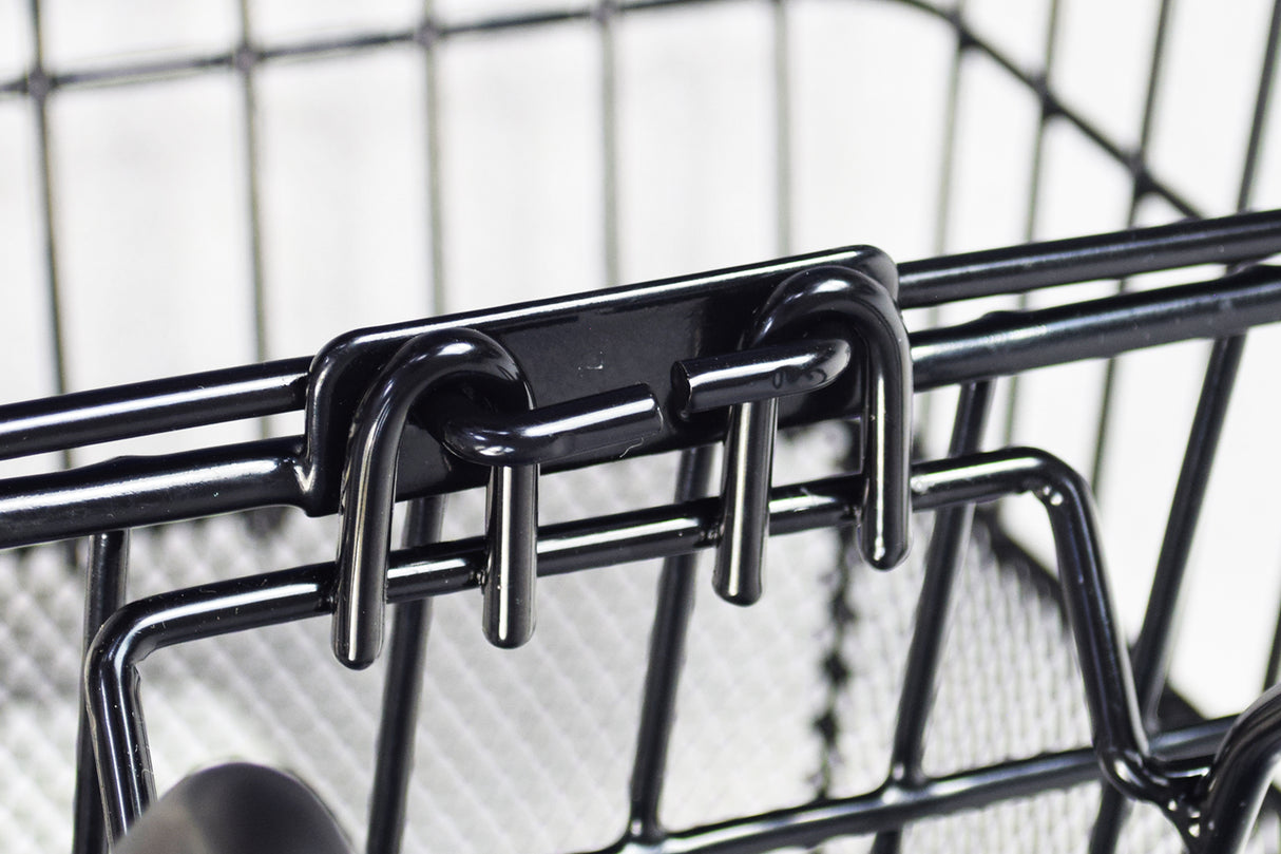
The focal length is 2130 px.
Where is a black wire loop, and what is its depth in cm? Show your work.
Location: (465, 434)
Opposite edges: (332, 639), (529, 387)
Size in the image = √((529 - 332)² + (639 - 387)²) = 320 px
True size ≈ 3.2 cm
Depth = focal length · true size / size in the image = 2130 · 3.2 / 320 = 21.3 cm
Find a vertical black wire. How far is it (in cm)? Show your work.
Location: (666, 662)
Opposite edges: (639, 839), (698, 450)
Size in the image = √((698 - 639)² + (839 - 450)²) = 393 px
True size ≈ 5.0 cm
Depth = focal length · true size / size in the image = 2130 · 5.0 / 393 = 27.1 cm
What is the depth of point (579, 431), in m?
0.209
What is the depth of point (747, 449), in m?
0.229
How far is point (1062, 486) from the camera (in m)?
0.256
